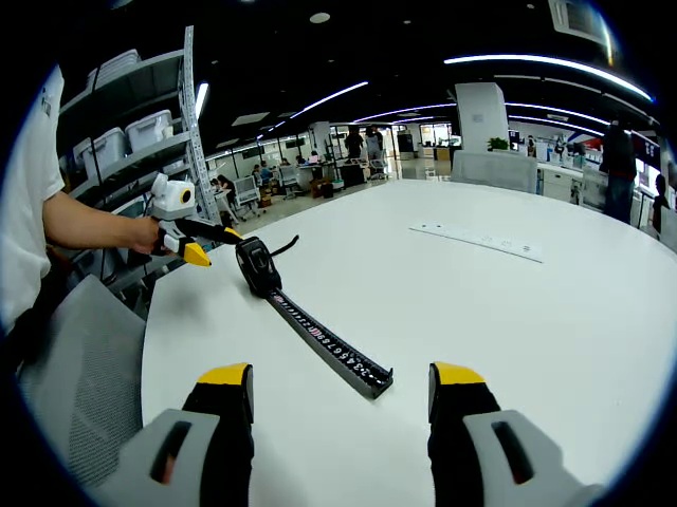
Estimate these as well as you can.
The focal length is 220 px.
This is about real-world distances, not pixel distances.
Prompt: If I drew a straight line from pixel (421, 311) to pixel (240, 300), how long would it be?
Response: I get 27.6 cm.

Prompt: How much farther from the viewer is pixel (240, 300) than pixel (421, 311)?
Response: Around 8.7 cm deeper.

Prompt: From the camera's point of view, is pixel (439, 285) more than 20 cm away? True or false?
Response: True.

Prompt: Of pixel (259, 132) and pixel (194, 313), which one is farther from the camera?
Response: I'd go with pixel (259, 132).

Prompt: Find the depth of pixel (159, 259).
Response: Around 83.9 cm.

Prompt: Give me the range from the camera to pixel (243, 138).
Response: Looks like 497.4 cm.

Prompt: For the log: distance between pixel (159, 259) and pixel (194, 313)?
Response: Looks like 84.2 cm.

